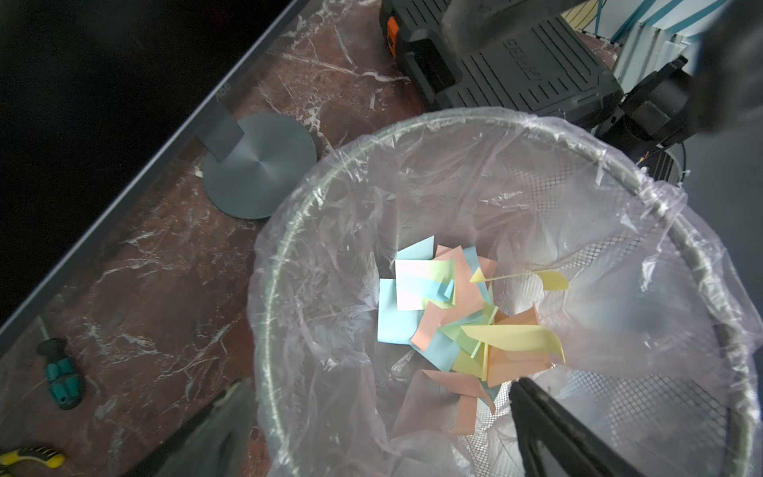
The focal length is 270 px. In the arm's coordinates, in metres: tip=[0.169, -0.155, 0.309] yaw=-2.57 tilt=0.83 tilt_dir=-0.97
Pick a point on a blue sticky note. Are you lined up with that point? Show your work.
Blue sticky note: at (398, 323)
Going straight down, the gripper lands at: (386, 358)
Offset right in the picture: about 0.015 m
Offset up in the picture: about 0.034 m
Picture right, in the arm's axes = (cos(yaw), sin(yaw)) = (cos(-2.57), sin(-2.57)) = (-0.841, -0.541)
Picture up, in the arm's axes = (-sin(yaw), cos(yaw)) = (0.541, -0.841)
Move = offset right * picture right + offset up * picture up = 0.015 * (-0.841, -0.541) + 0.034 * (0.541, -0.841) = (0.006, -0.037) m
Target = tip + move = (0.169, -0.155) + (0.006, -0.037) = (0.175, -0.192) m
Distance to move = sqrt(0.006^2 + (-0.037)^2) = 0.037 m
Lined up (within 0.02 m)? 0.037 >= 0.02, so no
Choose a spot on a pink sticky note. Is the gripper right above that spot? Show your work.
Pink sticky note: at (459, 383)
Going straight down, the gripper lands at: (386, 358)
Offset right in the picture: about 0.080 m
Offset up in the picture: about -0.023 m
Picture right, in the arm's axes = (cos(yaw), sin(yaw)) = (cos(-2.57), sin(-2.57)) = (-0.841, -0.541)
Picture up, in the arm's axes = (-sin(yaw), cos(yaw)) = (0.541, -0.841)
Move = offset right * picture right + offset up * picture up = 0.080 * (-0.841, -0.541) + (-0.023) * (0.541, -0.841) = (-0.080, -0.024) m
Target = tip + move = (0.169, -0.155) + (-0.080, -0.024) = (0.089, -0.179) m
Distance to move = sqrt((-0.080)^2 + (-0.024)^2) = 0.084 m
Lined up (within 0.02 m)? 0.084 >= 0.02, so no
